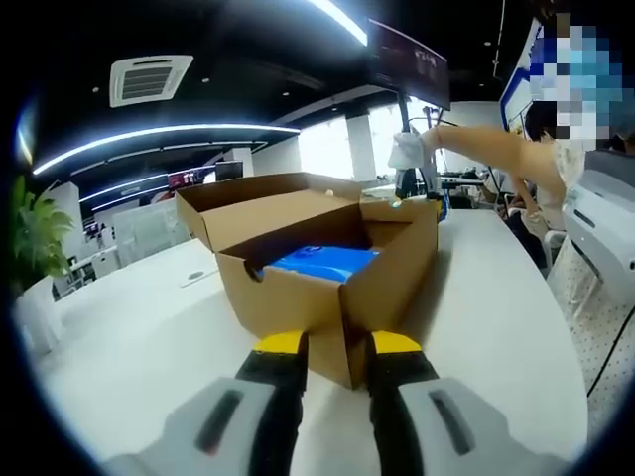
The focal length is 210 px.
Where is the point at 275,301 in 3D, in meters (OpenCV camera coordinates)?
(-0.039, 0.042, 0.135)

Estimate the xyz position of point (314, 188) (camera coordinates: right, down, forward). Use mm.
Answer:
(-42, -117, 456)

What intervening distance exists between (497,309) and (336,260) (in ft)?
0.62

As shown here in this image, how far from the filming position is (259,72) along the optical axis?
7.235 ft

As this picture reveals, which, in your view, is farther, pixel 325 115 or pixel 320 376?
pixel 325 115

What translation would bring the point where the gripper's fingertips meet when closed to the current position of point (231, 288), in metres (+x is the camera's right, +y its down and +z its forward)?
(-0.095, -0.005, 0.056)

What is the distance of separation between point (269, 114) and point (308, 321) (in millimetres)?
5040

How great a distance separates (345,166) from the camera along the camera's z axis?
4.75m

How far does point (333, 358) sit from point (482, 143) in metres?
0.42

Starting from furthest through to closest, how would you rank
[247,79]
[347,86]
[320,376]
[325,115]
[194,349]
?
1. [325,115]
2. [347,86]
3. [247,79]
4. [194,349]
5. [320,376]

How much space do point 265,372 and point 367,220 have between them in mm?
346

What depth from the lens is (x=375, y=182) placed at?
434.9 cm

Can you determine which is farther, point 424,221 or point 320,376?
point 424,221

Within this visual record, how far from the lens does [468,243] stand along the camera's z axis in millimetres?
361

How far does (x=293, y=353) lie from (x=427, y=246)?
216 mm

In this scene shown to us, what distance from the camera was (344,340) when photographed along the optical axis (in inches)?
4.16

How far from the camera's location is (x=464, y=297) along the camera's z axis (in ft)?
0.67

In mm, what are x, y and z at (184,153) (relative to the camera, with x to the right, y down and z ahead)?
(-4041, -2397, 4223)

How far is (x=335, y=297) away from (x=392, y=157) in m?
0.35

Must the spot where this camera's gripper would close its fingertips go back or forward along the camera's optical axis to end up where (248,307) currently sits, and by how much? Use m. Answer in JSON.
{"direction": "forward", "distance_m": 0.047}

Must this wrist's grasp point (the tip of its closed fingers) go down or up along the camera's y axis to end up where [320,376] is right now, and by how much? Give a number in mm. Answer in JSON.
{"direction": "down", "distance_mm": 55}

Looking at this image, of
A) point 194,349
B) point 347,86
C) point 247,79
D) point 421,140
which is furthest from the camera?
point 347,86

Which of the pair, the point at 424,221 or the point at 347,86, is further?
the point at 347,86

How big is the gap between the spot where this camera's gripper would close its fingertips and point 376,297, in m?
0.03

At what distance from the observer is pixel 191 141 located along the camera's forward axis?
3841 millimetres

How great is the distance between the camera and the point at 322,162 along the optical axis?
16.436 ft

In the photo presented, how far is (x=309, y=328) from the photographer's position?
0.12 m
